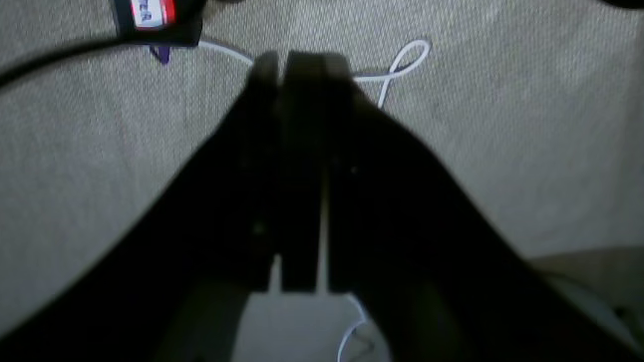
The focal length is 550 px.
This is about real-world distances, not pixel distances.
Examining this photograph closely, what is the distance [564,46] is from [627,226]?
21.39 inches

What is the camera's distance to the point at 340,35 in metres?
0.806

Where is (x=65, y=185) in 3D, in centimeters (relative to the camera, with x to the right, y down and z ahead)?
(-48.4, 0.8, 102.4)

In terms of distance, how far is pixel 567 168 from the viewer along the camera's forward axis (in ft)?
3.450

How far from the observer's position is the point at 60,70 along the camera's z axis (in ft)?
2.745

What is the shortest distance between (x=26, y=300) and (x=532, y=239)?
1166 millimetres

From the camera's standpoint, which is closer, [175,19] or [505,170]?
[175,19]

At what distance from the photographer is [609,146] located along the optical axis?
1.018m

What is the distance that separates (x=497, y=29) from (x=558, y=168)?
0.359m

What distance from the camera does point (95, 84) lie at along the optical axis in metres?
0.860

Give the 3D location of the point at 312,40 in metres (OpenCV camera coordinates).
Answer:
(-0.014, -0.212, 0.809)

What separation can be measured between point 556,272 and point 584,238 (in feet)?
0.413

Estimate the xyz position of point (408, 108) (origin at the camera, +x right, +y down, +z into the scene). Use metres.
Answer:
(0.145, -0.123, 0.916)

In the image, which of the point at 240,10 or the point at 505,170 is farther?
the point at 505,170

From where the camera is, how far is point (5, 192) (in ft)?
3.377

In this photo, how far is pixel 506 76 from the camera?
0.884 metres

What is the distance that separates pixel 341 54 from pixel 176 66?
25.9 centimetres

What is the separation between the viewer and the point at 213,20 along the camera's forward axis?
2.546 feet

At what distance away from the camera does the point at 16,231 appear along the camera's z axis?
111.4 cm

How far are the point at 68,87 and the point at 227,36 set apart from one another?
282 millimetres
